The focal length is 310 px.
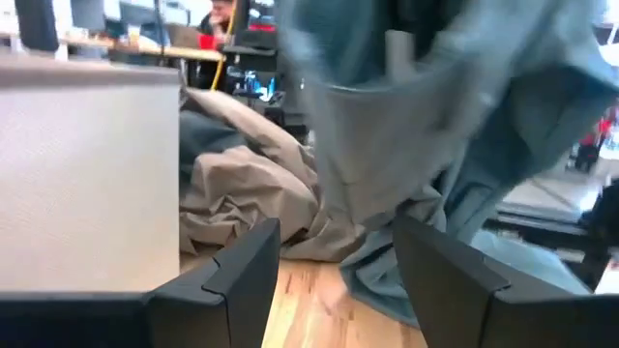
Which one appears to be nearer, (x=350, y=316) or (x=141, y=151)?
(x=141, y=151)

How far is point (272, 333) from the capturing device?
28.9cm

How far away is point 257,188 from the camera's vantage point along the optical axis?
1.271ft

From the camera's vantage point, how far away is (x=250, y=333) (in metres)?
0.07

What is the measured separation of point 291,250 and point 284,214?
0.177 ft

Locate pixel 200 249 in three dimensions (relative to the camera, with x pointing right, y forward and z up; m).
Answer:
(-0.140, 0.392, -0.092)

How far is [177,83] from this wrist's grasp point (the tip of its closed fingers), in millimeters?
180

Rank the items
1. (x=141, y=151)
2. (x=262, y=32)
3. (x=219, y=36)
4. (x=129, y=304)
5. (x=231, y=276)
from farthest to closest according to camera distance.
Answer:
(x=219, y=36) → (x=262, y=32) → (x=141, y=151) → (x=231, y=276) → (x=129, y=304)

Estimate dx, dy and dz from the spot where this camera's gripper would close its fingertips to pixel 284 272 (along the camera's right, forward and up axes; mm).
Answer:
(-43, 272, -97)

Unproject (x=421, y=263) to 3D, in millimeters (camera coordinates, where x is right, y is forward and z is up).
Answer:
(30, 86, -24)

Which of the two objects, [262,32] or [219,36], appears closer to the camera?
[262,32]

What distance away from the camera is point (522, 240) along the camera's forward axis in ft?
1.81

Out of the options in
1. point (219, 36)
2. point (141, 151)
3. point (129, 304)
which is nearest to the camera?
point (129, 304)

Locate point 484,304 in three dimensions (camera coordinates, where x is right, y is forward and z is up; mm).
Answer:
(34, 62, -25)

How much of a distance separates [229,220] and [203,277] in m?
0.34

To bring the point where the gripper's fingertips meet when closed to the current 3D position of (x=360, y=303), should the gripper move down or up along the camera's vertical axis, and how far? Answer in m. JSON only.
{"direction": "down", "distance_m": 0.121}

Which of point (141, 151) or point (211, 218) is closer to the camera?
point (141, 151)

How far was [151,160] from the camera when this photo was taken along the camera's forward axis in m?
0.21

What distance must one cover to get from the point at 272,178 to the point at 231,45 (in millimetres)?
759

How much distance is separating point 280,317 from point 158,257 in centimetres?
13.7

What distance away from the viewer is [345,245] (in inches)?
15.87

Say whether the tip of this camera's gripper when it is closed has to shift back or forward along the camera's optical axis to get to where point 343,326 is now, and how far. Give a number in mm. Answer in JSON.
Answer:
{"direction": "forward", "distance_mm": 201}

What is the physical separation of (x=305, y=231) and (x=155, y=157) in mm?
239

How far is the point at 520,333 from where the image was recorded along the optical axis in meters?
0.05

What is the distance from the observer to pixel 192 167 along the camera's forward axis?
15.74 inches

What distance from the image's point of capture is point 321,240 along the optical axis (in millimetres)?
401

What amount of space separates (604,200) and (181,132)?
0.69 meters
